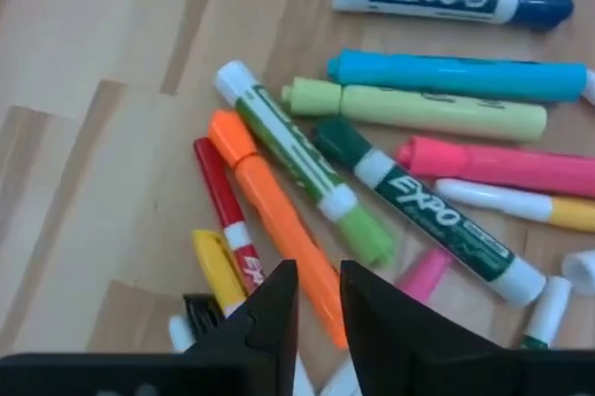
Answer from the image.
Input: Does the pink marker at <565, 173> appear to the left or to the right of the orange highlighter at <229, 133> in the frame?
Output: Right.
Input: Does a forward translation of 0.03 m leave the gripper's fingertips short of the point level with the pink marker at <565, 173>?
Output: Yes.
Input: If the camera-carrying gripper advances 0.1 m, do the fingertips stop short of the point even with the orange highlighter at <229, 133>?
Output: No.
